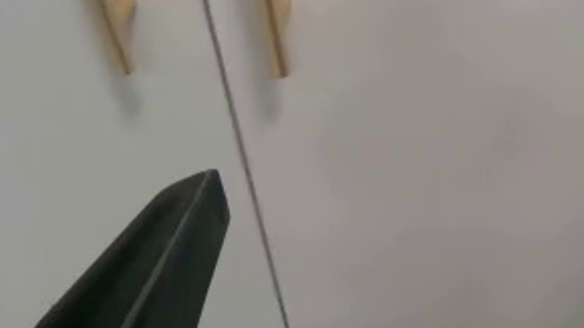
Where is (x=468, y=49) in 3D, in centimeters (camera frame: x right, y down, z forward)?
(9.0, -5.9, 33.0)

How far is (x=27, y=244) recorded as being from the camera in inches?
19.72

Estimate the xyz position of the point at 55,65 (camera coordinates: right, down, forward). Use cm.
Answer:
(-12.4, -5.2, 38.7)

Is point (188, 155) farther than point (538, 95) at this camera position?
Yes

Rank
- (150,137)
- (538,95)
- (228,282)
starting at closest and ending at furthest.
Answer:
(538,95) < (150,137) < (228,282)

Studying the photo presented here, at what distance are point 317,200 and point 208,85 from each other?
0.327ft

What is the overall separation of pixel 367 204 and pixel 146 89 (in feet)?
0.48

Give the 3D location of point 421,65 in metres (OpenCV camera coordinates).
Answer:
(0.068, -0.051, 0.341)

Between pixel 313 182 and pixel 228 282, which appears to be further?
pixel 228 282

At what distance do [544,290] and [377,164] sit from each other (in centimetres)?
16.6

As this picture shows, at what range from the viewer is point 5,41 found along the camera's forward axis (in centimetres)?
38.2

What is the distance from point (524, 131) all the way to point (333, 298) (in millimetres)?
205

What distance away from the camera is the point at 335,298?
488 millimetres

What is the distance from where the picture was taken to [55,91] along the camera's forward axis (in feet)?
1.31

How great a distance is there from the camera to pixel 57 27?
37.0 centimetres

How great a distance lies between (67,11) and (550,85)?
249mm

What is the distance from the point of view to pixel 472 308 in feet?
1.55

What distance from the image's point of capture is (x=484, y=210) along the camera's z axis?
1.316 ft

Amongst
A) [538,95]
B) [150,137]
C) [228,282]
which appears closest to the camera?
[538,95]

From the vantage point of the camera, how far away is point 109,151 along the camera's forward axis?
16.74 inches

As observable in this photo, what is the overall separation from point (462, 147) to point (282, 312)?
0.22 m

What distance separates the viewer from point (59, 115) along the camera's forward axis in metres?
0.41
